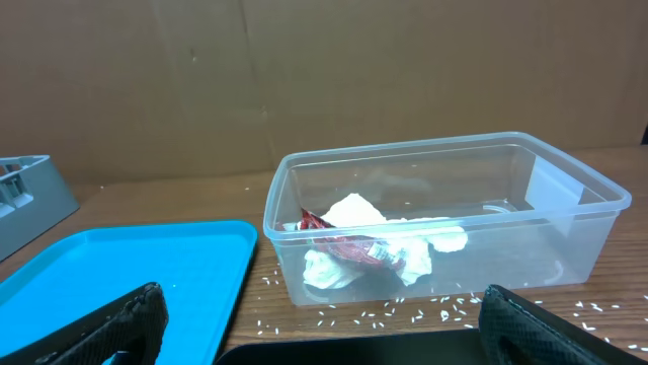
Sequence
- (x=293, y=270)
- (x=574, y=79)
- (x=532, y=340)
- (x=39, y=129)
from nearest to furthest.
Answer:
1. (x=532, y=340)
2. (x=293, y=270)
3. (x=574, y=79)
4. (x=39, y=129)

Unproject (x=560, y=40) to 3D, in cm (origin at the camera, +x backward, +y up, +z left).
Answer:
(-51.1, 22.1, -37.6)

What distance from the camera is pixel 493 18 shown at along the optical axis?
1.652ft

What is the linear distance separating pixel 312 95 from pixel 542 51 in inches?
14.91

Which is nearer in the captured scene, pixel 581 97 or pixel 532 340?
pixel 532 340

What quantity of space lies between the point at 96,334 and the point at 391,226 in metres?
0.23

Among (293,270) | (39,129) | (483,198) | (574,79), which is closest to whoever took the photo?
(293,270)

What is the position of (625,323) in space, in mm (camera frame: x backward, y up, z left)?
(-277, -121, -259)

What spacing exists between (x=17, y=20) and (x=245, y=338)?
26.07 inches

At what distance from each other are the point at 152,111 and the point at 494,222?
60.1 cm

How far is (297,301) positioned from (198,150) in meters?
0.43

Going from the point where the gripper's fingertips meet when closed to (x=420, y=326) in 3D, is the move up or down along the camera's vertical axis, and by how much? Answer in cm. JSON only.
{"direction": "down", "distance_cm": 9.8}

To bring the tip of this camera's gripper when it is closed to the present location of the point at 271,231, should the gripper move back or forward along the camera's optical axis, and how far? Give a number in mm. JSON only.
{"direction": "forward", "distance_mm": 187}

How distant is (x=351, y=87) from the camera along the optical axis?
571mm

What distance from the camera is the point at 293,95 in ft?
1.92

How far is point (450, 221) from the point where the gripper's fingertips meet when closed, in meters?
0.21

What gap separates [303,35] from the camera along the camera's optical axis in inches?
21.09

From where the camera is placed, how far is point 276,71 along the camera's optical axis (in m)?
0.57

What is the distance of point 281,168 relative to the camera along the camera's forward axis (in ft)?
1.31

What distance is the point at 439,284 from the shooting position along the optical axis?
12.43 inches

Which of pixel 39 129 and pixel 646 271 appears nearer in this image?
pixel 646 271

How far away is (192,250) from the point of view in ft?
1.44

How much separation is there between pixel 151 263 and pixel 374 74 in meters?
0.44

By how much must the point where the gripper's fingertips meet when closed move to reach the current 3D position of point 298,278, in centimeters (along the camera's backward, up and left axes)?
(-21.5, -5.7, 2.1)

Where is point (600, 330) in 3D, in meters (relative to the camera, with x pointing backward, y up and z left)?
(-0.275, -0.126, -0.236)

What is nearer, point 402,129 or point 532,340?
point 532,340

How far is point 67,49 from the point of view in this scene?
0.57 metres
